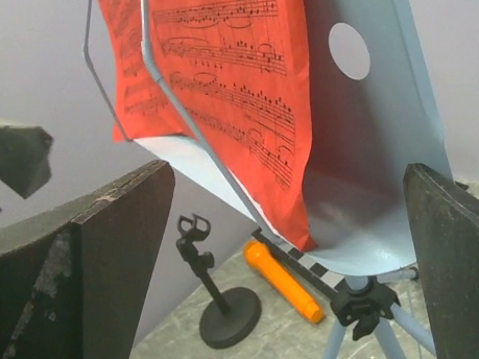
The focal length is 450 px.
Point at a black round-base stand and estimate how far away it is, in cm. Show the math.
Position in the image: (225, 328)
Edges: (213, 301), (247, 335)
Size in the image = sqrt((247 - 213)^2 + (335 - 301)^2) = 48 px
True size: about 8.3 cm
Distance = focal length * true size / size in the image = 450 * 8.3 / 48 = 77.8 cm
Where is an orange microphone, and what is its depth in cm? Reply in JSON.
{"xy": [257, 253], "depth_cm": 85.5}
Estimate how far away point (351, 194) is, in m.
0.176
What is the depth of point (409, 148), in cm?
14.3
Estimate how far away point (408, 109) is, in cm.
13.7
